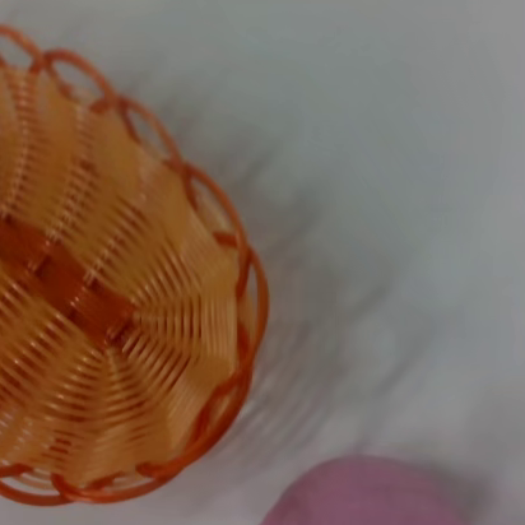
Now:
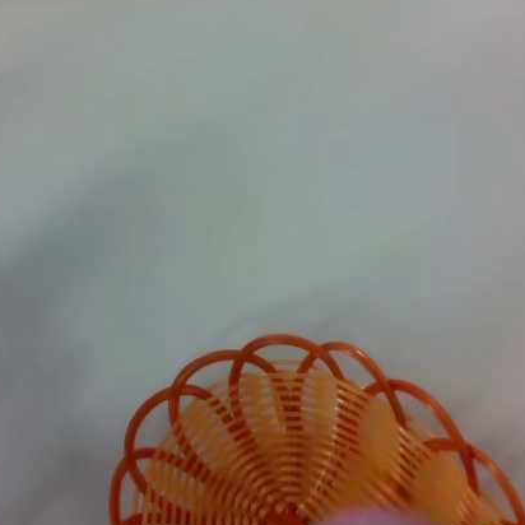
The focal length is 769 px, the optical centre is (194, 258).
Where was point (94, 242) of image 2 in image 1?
out of view
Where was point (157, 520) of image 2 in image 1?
out of view
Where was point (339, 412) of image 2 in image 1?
[13, 102]
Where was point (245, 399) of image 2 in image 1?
out of view
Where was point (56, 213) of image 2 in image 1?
out of view
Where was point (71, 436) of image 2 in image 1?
out of view
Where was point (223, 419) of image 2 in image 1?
out of view
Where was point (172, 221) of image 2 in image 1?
out of view
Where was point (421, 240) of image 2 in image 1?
out of view
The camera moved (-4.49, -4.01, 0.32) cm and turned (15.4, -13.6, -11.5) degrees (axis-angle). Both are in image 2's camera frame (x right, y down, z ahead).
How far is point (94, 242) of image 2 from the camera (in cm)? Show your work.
Same point in image 1: out of view, so can't triangulate
Estimated depth ≈ 41.6 cm
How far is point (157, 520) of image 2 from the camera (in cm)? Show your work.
Same point in image 1: out of view, so can't triangulate
Estimated depth ≈ 28.2 cm
